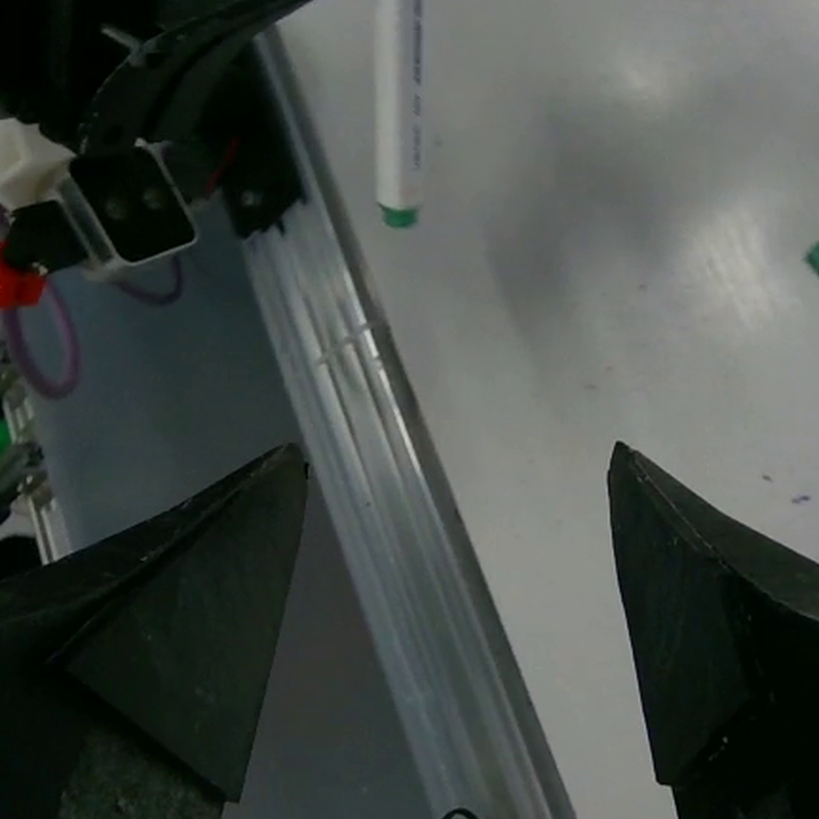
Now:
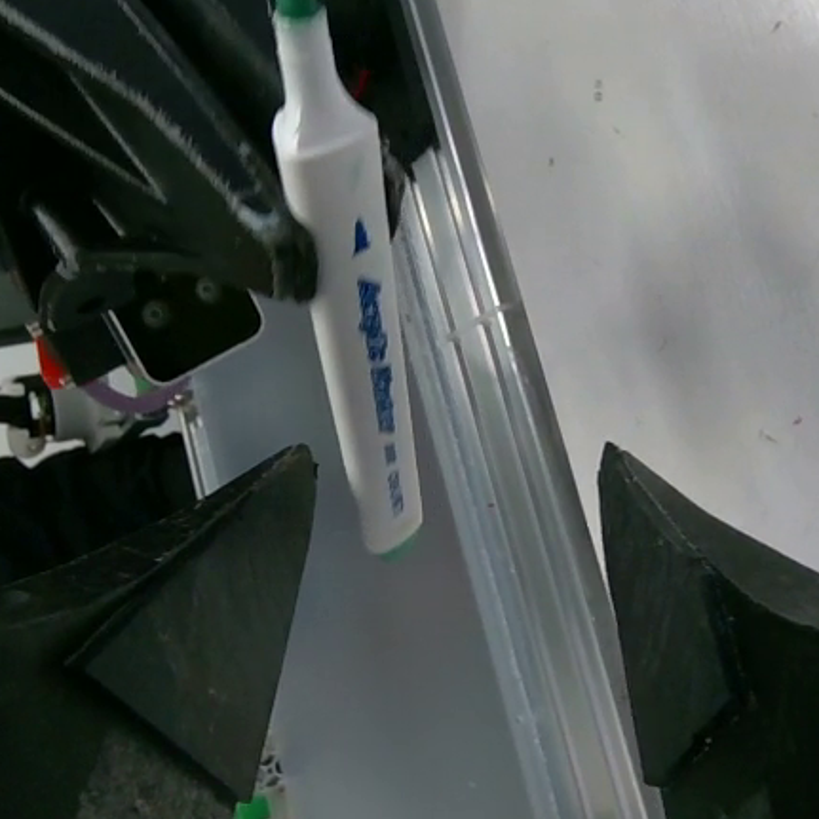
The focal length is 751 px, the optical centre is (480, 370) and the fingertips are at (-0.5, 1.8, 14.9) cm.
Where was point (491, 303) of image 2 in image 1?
[358, 321]
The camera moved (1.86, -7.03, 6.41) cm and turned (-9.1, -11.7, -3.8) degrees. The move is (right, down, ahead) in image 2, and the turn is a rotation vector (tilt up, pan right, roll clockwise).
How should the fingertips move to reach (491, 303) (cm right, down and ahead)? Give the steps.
In image 1: (358, 321)
Lens distortion: small
With the camera's turn undone = (358, 321) rotated by (9.1, 11.7, 3.8) degrees = (519, 197)
Disparity in y = 197 - 303 = -106 px
Pixels from centre = 197 - 370 = -173 px
Depth = (focal length * move down - pixels from centre * move ahead) / disparity = (751 * (-7.03) - (-173) * 6.41) / (-106) = (-5279.53 - (-1108.93)) / (-106) = -4170.6 / (-106) = 39.3 cm
Right of the camera = (x - centre x) * depth / focal length = (491 - 480) * 39.3 / 751 = 0.6 cm
Down from the camera = (y - centre y) * depth / focal length = (303 - 370) * 39.3 / 751 = -3.5 cm
From the fingertips = (right, down, depth) - fingertips = (0.6, -3.5, 39.3) - (-0.5, 1.8, 14.9) = (1.1, -5.3, 24.4) cm
Between the fingers? no
